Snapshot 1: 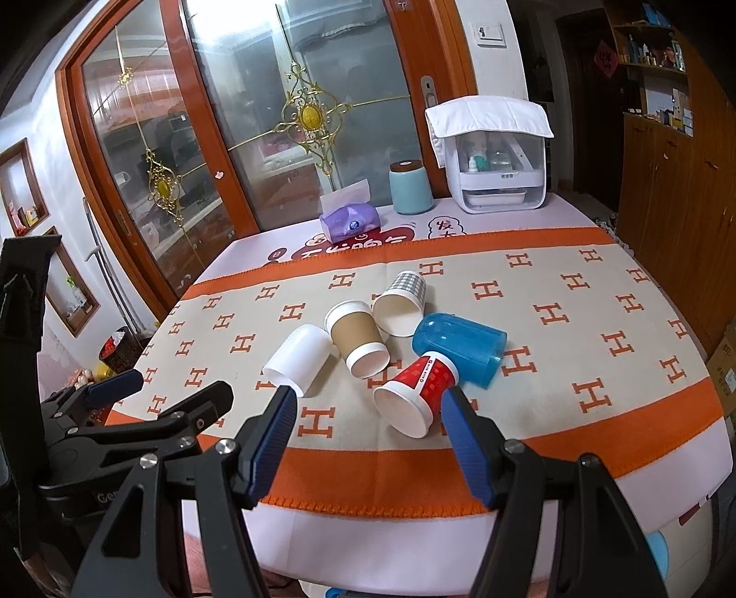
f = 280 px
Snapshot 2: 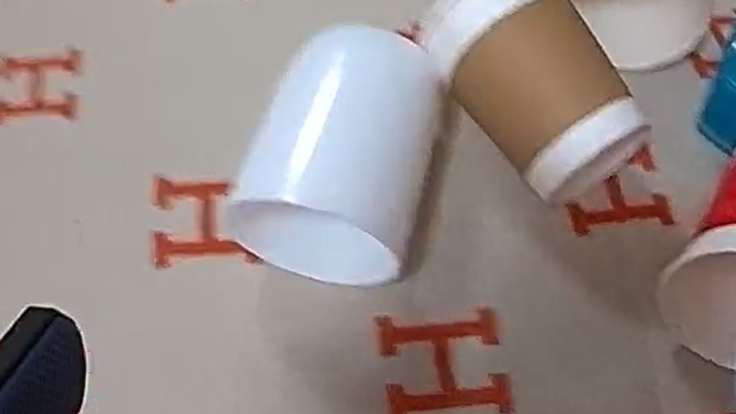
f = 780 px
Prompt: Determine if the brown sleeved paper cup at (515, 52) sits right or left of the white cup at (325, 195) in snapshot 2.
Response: Right

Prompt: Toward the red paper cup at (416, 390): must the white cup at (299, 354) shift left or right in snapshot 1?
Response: Right

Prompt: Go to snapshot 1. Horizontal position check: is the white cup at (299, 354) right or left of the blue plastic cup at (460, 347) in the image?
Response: Left

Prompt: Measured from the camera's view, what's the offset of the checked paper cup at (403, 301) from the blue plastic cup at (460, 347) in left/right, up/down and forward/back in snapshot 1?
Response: Left: 5.7 centimetres / up: 5.5 centimetres / forward: 7.1 centimetres

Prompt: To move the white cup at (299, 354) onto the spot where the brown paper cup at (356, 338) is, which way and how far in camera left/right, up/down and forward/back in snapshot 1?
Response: Right: 7.5 centimetres / up: 2.3 centimetres / back: 1.4 centimetres

